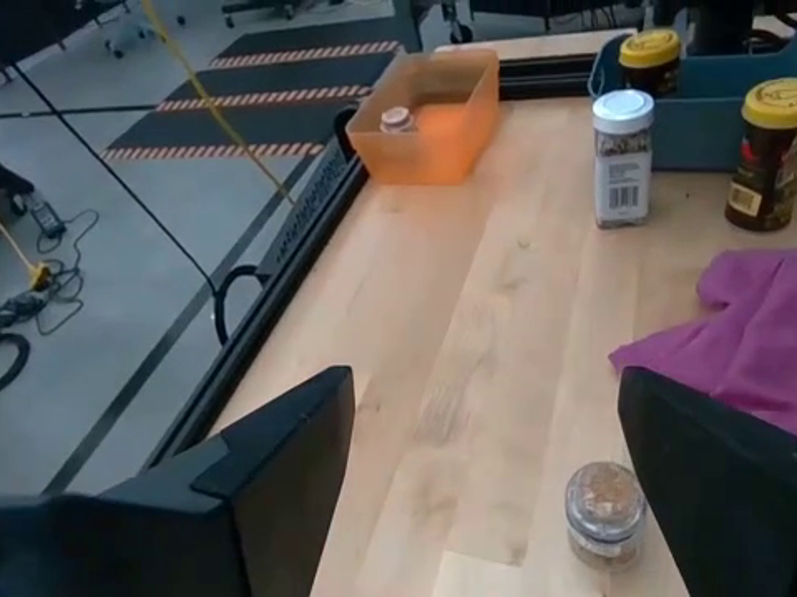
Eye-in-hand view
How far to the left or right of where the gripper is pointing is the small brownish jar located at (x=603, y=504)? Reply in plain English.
My estimate is 6.9 cm to the right.
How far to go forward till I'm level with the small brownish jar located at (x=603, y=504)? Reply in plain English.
Looks like 11.3 cm.
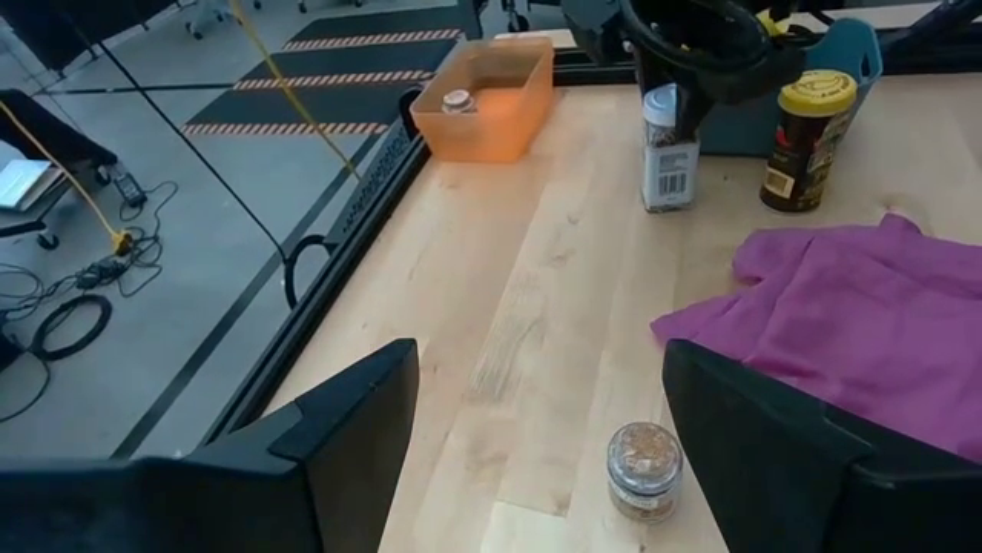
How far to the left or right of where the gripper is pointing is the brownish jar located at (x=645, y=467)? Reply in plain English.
My estimate is 6.8 cm to the right.
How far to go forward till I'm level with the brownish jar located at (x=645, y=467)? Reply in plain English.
Looks like 11.3 cm.
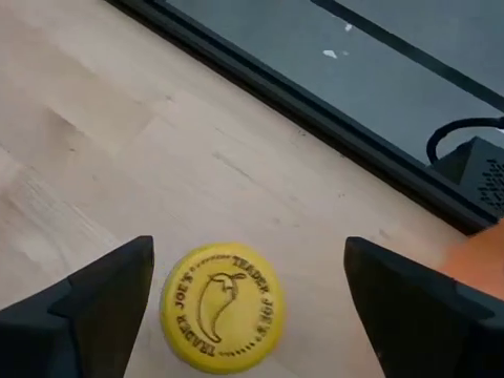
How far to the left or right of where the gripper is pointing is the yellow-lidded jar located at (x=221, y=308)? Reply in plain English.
My estimate is 1.0 cm to the left.
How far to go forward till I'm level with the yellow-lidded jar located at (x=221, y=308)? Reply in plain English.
Looks like 0.9 cm.
